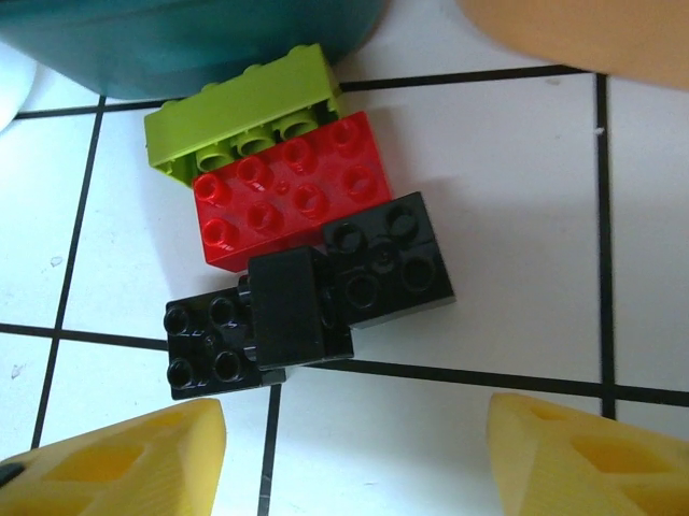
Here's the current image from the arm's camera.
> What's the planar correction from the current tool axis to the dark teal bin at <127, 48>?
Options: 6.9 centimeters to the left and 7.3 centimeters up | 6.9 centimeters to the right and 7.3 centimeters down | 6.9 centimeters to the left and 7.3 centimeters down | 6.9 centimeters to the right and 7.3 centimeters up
6.9 centimeters to the left and 7.3 centimeters up
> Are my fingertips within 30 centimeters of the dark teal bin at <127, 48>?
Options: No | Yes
Yes
